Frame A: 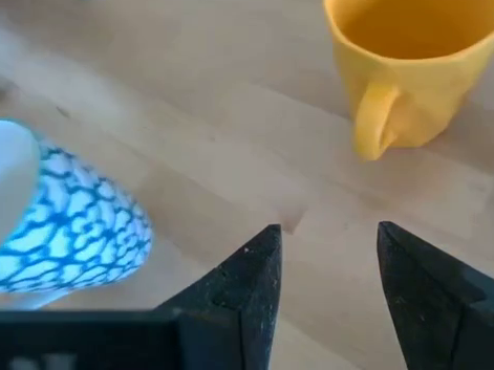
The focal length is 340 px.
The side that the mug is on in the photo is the left.
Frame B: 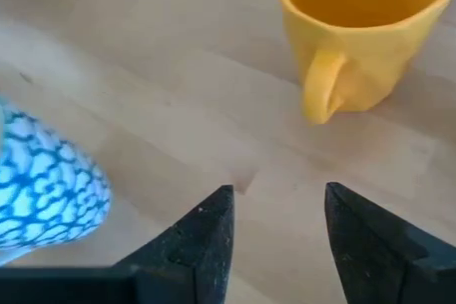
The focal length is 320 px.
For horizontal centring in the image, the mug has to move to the right.
